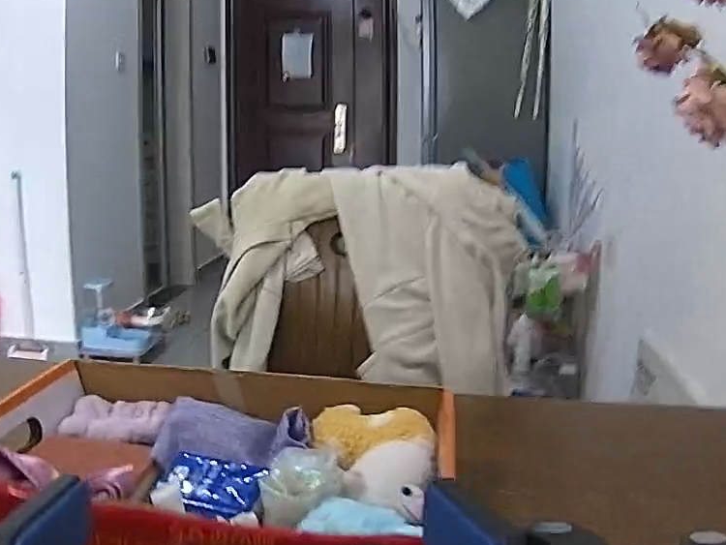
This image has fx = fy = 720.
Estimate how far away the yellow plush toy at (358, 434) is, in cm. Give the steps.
Real span ≈ 8.6 cm
Edges: (314, 442), (430, 423)
Span in pixels = √((430 - 314)² + (442 - 423)²) = 118 px
Depth = focal length × real span / span in pixels = 720 × 8.6 / 118 = 52.5 cm
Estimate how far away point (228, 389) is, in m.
0.59
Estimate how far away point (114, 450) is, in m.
0.52
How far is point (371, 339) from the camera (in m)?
1.21
